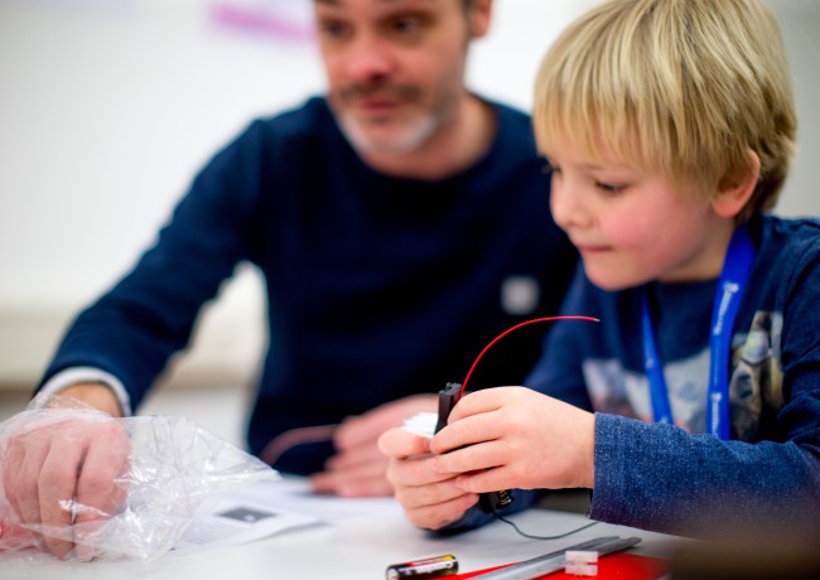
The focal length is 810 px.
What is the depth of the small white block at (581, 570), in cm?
64.3
